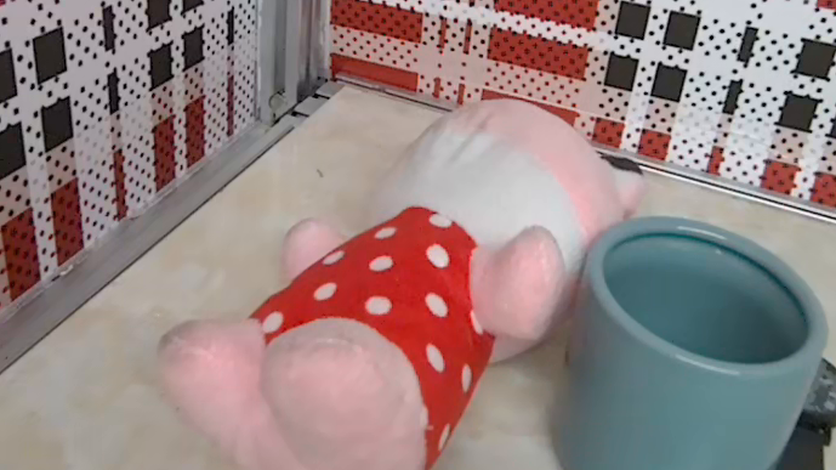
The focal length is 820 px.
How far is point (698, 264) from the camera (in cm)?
29.5
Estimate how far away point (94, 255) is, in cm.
44.4
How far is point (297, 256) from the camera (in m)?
0.334
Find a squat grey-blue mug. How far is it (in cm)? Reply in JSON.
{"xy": [646, 443], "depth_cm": 25.4}
